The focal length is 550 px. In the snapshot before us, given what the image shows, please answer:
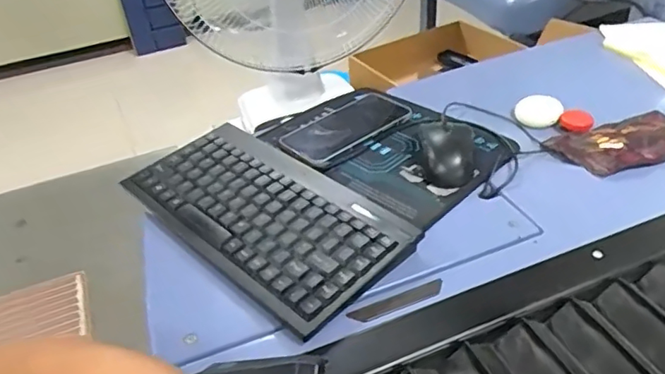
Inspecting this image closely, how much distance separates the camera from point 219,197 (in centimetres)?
53.8

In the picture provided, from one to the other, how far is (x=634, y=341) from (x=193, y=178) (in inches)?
16.73

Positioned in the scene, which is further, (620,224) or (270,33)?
(270,33)

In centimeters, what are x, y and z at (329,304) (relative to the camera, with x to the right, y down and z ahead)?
(-0.2, 9.2, 42.7)

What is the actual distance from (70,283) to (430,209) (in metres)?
0.66

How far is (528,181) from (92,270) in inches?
29.92

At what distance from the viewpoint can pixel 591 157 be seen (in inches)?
23.98

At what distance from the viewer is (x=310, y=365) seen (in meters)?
0.30

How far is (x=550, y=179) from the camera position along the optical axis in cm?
57.5

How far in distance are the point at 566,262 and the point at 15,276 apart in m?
0.88

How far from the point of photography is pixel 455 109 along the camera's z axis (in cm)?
70.0

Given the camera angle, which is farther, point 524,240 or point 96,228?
point 96,228

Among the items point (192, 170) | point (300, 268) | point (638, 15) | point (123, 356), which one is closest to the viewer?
point (123, 356)

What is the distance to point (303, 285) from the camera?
0.44 metres

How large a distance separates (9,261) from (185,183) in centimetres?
57.3

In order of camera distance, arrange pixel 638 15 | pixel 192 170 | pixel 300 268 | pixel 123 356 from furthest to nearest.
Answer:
pixel 638 15, pixel 192 170, pixel 300 268, pixel 123 356

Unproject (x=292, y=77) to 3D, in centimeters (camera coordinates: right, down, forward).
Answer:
(-8.2, -22.5, 111.7)

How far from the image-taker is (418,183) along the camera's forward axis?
58.1 centimetres

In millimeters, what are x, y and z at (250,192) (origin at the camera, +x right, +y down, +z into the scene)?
(-81, 6, 538)

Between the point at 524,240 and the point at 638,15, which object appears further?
the point at 638,15

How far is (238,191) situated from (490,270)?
0.25m

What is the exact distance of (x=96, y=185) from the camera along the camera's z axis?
1.04 metres

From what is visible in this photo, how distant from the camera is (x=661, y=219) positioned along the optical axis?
1.695 ft
